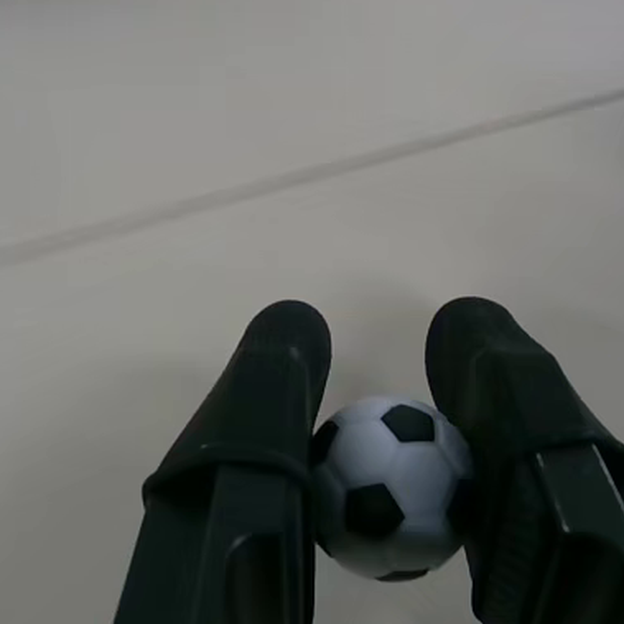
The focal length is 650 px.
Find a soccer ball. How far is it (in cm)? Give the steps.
Pixel: (391, 463)
Endpoints: (391, 399), (391, 580)
Apparent span = 580 - 399 = 181 px
True span ≈ 2.0 cm
Distance from the camera = focal length × true span / apparent span = 650 × 2.0 / 181 = 7.2 cm
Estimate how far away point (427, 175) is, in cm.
16.9
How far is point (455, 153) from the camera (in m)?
0.175
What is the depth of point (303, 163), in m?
0.174
